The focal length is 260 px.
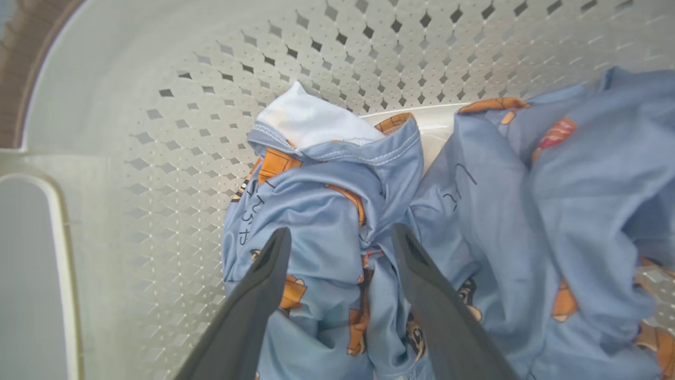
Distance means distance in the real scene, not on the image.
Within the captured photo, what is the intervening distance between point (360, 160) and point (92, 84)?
14.0 centimetres

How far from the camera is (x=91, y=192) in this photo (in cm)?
12.8

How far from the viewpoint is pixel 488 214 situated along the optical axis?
0.131 meters

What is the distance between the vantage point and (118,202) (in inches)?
5.56

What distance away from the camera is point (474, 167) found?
14.0cm

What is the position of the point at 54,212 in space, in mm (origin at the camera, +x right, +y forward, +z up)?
(-133, 115, -4)

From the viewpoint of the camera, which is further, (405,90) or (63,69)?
(405,90)

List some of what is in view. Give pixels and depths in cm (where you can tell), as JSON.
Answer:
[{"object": "basket", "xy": [158, 132]}, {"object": "clothes", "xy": [327, 190], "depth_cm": 15.5}]

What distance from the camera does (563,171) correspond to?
9.8 centimetres

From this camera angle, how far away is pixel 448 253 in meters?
0.168

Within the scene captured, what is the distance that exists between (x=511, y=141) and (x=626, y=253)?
75 millimetres

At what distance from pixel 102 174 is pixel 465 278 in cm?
21.7

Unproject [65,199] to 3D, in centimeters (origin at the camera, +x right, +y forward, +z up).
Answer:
(-13.0, 11.8, 0.2)

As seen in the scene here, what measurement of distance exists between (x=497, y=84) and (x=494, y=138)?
5.9 cm

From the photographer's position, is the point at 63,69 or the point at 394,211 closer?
the point at 63,69

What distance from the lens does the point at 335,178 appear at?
0.507 ft

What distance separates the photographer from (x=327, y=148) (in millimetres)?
166
